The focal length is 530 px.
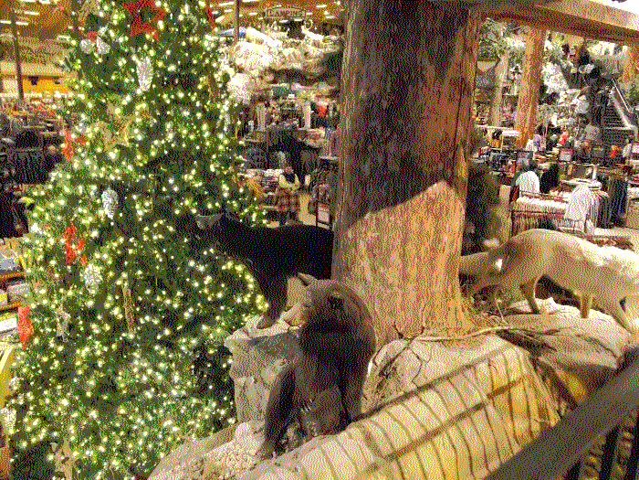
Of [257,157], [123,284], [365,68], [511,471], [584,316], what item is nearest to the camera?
[511,471]

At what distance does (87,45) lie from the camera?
3018mm

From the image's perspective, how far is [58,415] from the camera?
11.4 feet

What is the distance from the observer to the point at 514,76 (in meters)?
13.2

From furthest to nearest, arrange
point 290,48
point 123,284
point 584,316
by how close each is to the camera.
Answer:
1. point 290,48
2. point 123,284
3. point 584,316

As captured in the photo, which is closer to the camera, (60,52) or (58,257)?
(58,257)

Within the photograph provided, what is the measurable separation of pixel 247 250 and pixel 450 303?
111cm

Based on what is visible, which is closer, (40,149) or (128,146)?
(128,146)

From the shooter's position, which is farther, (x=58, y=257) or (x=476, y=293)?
(x=58, y=257)

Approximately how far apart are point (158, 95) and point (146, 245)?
0.89m

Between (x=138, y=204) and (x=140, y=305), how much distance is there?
0.68 m

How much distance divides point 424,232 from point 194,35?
6.41 ft

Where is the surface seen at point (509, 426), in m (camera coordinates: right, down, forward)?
(0.78, 0.76, 2.17)

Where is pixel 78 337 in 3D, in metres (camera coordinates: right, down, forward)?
(-1.53, 0.62, 3.34)

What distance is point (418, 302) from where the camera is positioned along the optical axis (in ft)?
7.66

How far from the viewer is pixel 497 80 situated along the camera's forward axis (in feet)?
37.4

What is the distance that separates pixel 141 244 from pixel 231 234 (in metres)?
0.65

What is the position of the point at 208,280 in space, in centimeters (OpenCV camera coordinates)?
(-71, 26, 339)

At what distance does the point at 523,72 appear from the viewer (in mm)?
10422

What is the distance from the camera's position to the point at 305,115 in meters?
13.3

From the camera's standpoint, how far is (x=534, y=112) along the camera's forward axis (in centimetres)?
1051

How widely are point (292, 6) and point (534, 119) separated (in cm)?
533

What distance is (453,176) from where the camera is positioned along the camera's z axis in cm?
228
